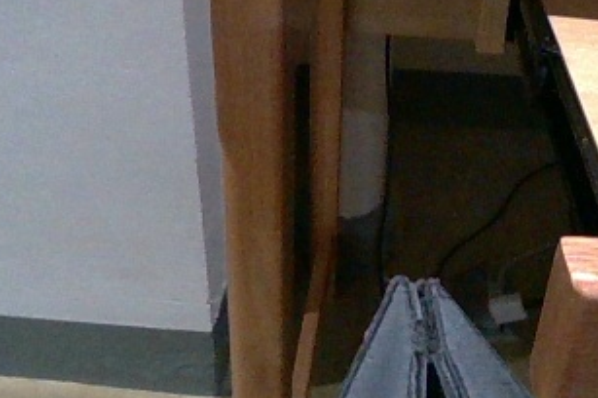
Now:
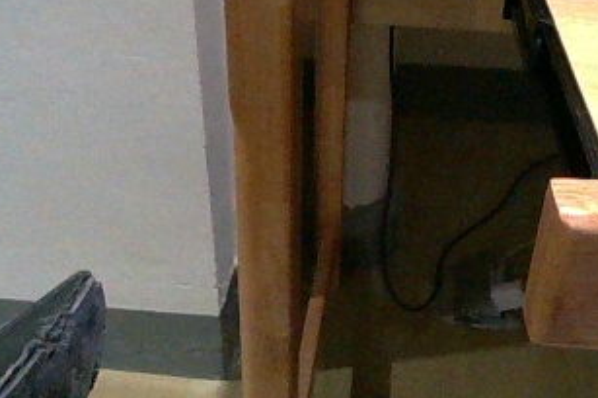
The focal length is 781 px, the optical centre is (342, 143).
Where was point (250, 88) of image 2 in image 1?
[239, 112]
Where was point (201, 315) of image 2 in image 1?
[193, 331]
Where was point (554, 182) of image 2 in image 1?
[564, 241]
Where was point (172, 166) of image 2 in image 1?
[163, 181]
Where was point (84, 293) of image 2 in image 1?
on the gripper
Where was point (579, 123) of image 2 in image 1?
[589, 165]
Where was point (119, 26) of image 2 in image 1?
[108, 38]
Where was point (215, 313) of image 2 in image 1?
[207, 329]
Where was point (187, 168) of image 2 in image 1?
[179, 183]
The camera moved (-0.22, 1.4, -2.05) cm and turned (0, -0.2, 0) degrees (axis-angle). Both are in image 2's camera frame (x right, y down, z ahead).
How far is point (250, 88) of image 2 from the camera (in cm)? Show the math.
Same point in image 1: (239, 112)
Lens distortion: small
Without the rotation = (239, 112) rotated by (0, 0.2, 0) degrees = (242, 112)
Disparity in y = 112 − 88 = 24 px
Pixels from centre = 112 − 143 = -31 px
Depth = (focal length × move down − pixels from centre × move ahead) ÷ disparity = (781 × 1.4 − (-31) × (-2.05)) ÷ 24 = (1093.4 − 63.55) ÷ 24 = 1029.85 ÷ 24 = 42.9 cm
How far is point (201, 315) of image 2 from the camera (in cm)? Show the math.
Same point in image 1: (193, 331)
Lens distortion: small
Without the rotation = (193, 331) rotated by (0, 0.2, 0) degrees = (196, 331)
Disparity in y = 331 − 315 = 16 px
Pixels from centre = 331 − 143 = 188 px
Depth = (focal length × move down − pixels from centre × move ahead) ÷ disparity = (781 × 1.4 − 188 × (-2.05)) ÷ 16 = (1093.4 − (-385.4)) ÷ 16 = 1478.8 ÷ 16 = 92.4 cm
